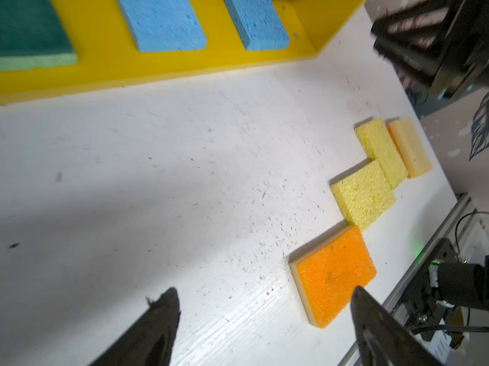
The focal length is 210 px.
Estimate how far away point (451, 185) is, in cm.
57.4
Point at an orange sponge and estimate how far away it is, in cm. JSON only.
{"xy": [335, 267], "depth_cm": 25.2}
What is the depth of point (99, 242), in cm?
16.9
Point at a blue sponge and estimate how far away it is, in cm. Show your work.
Pixel: (162, 22)
Opposite edges: (128, 26), (200, 26)
Size in pixels = 200 - 128 = 72 px
Actual size: about 7.4 cm
Distance = focal length * actual size / size in pixels = 210 * 7.4 / 72 = 21.6 cm
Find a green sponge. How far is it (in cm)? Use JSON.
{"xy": [19, 37], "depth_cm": 15.4}
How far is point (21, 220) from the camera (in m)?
0.152
